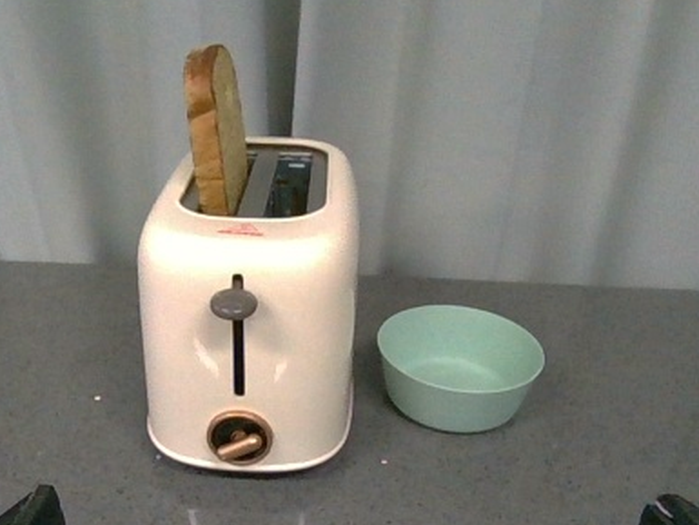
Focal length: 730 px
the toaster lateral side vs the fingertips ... left
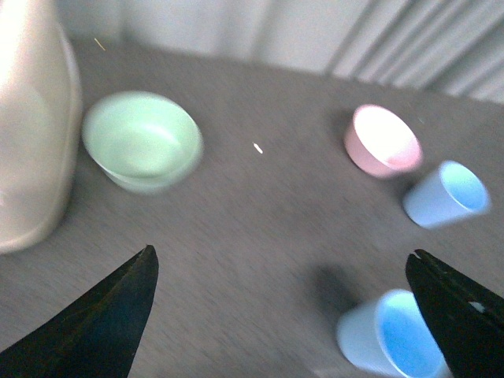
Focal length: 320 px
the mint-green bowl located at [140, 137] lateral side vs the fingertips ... left
